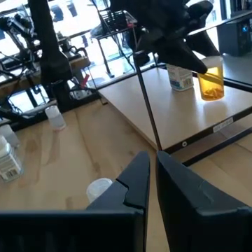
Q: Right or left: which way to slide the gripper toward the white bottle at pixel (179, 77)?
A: right
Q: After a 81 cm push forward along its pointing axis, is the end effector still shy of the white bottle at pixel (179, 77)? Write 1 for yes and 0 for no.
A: 0
